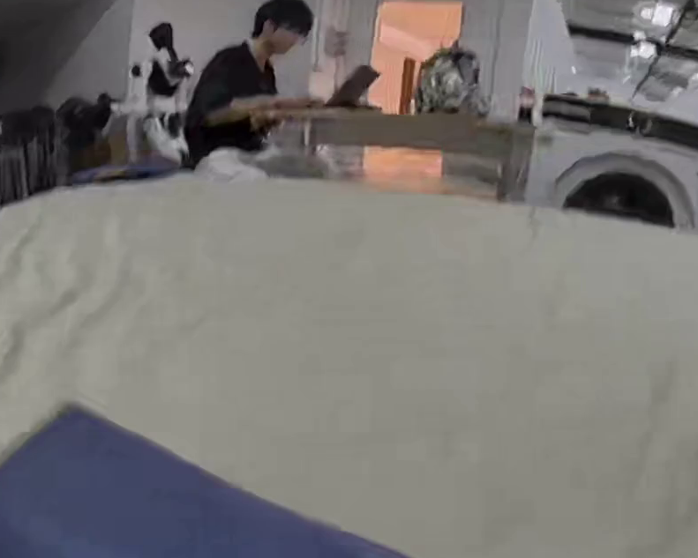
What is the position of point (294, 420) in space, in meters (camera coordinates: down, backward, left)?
(0.070, -0.250, 0.029)

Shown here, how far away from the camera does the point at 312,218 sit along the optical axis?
682mm

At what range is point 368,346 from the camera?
32.0 cm

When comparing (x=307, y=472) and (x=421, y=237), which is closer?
(x=307, y=472)

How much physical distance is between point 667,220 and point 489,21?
18.323ft

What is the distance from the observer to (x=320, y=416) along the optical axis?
25.2 centimetres

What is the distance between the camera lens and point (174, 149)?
3.90 metres

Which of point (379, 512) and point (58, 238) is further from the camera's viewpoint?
point (58, 238)

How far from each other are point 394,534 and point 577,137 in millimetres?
1446

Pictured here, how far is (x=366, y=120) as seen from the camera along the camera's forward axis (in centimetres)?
175.6

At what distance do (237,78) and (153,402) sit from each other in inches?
76.04

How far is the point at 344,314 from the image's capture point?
370mm

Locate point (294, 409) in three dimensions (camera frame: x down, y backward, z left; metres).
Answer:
(0.067, -0.260, 0.030)

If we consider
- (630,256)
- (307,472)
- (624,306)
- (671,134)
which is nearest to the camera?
(307,472)

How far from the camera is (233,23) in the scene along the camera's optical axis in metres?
5.79

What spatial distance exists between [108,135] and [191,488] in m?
5.35

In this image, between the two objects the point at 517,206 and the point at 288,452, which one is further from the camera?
the point at 517,206

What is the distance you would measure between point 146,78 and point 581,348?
414.0 cm

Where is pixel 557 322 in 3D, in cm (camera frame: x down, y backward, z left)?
(2.8, -35.5, -15.5)

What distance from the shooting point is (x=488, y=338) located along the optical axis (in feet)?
1.08

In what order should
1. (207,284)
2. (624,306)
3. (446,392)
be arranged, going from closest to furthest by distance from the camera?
1. (446,392)
2. (624,306)
3. (207,284)

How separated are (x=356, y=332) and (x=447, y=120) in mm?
1438

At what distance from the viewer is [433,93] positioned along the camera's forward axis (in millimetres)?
1743
